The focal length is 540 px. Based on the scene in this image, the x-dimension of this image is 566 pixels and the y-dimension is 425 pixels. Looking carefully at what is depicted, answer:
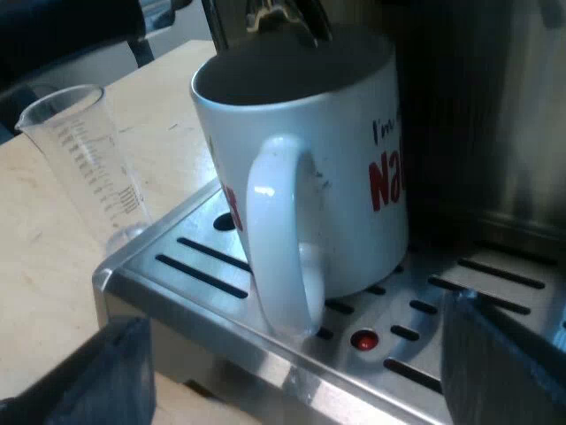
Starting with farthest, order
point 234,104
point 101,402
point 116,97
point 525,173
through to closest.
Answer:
1. point 116,97
2. point 525,173
3. point 234,104
4. point 101,402

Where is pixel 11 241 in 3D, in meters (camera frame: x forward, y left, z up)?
(0.437, 0.224, -0.015)

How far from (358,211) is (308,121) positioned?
4.6 cm

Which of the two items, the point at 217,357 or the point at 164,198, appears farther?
the point at 164,198

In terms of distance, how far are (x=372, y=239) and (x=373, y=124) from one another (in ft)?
0.17

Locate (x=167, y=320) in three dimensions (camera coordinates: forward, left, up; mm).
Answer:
(256, 58, -46)

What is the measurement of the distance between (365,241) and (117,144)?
0.665ft

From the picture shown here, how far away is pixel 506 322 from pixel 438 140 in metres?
0.16

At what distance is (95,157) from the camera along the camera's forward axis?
1.119 feet

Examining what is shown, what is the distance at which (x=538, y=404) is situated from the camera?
8.1 centimetres

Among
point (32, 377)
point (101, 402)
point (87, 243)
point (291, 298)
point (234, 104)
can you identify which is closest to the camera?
point (101, 402)

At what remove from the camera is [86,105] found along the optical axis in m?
0.35

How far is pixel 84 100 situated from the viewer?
34.8 centimetres

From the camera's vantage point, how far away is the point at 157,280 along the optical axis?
27.2 centimetres

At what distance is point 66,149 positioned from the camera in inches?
13.13

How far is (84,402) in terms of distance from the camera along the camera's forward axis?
0.269ft

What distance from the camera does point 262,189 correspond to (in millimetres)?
172

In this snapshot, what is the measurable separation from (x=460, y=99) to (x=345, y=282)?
0.300 feet

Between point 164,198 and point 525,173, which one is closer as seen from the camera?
point 525,173

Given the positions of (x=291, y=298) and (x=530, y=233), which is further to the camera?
(x=530, y=233)

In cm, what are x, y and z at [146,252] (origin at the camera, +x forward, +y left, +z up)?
(29.1, 7.8, -1.6)

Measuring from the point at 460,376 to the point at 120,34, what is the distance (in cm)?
14.9

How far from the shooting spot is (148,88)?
25.75 inches
